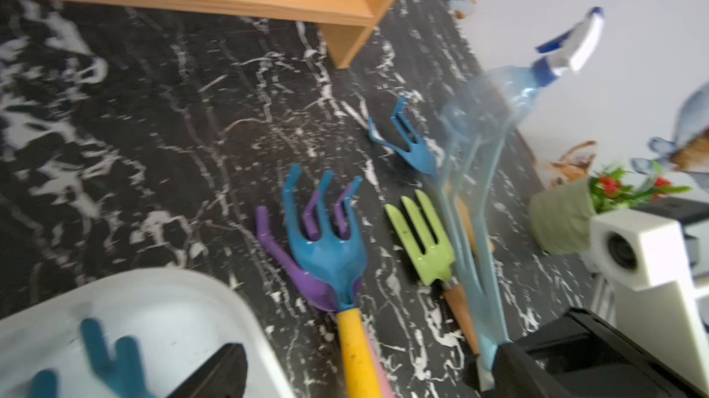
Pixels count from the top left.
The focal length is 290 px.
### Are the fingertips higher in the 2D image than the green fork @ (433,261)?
No

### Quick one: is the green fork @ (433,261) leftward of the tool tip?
No

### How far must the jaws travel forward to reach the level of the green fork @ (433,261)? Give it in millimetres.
Approximately 183 mm

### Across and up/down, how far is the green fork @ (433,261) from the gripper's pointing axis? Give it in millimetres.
66 mm to the right; 110 mm down

